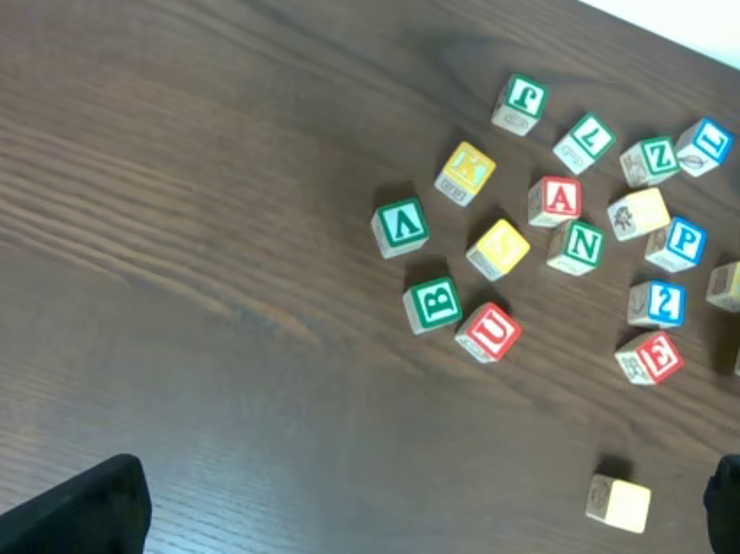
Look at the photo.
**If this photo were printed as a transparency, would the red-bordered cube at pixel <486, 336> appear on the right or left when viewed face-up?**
Right

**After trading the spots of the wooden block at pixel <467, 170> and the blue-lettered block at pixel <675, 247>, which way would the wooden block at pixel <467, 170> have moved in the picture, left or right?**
Right

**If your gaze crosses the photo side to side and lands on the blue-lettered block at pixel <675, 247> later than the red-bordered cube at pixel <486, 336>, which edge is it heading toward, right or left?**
Right

